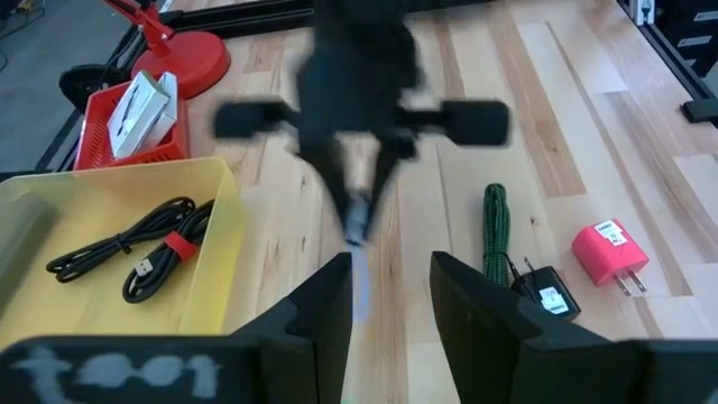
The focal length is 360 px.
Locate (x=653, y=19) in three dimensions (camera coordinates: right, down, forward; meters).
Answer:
(0.384, -0.244, 0.472)

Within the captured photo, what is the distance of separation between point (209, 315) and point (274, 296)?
5.6cm

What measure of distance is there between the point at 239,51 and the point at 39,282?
1.355 feet

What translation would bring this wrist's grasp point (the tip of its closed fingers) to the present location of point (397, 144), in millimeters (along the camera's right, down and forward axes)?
(12, -57, 113)

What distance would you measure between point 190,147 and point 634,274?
1.592 ft

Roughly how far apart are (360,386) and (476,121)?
209 mm

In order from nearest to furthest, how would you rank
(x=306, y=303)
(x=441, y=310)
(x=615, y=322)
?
(x=306, y=303) → (x=441, y=310) → (x=615, y=322)

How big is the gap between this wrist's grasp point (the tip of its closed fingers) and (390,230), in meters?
0.242

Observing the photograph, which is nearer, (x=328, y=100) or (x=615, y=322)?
(x=328, y=100)

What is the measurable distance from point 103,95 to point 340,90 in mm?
437

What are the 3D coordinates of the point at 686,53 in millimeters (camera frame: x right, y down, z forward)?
(555, -261, 616)

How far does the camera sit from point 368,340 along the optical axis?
0.295 metres

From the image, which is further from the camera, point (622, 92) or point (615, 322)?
point (622, 92)

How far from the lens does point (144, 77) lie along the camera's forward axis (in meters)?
0.413

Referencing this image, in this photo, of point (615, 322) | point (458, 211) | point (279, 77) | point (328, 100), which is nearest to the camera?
point (328, 100)

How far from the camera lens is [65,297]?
0.356 meters

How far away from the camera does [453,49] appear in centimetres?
50.0

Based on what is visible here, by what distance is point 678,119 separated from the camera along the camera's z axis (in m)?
0.376

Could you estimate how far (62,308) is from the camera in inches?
13.78

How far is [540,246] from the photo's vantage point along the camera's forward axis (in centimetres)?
31.9

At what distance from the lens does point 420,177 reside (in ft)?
1.256

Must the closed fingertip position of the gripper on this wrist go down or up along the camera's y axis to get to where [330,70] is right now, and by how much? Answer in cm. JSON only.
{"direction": "up", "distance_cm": 8.1}

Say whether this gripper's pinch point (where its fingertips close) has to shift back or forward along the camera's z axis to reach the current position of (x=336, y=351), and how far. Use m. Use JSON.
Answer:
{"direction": "back", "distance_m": 0.034}

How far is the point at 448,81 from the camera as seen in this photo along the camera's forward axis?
464 mm

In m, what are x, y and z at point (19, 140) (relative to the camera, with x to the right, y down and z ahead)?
(-1.933, -0.365, 2.032)

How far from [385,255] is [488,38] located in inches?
14.15

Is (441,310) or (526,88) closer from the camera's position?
(441,310)
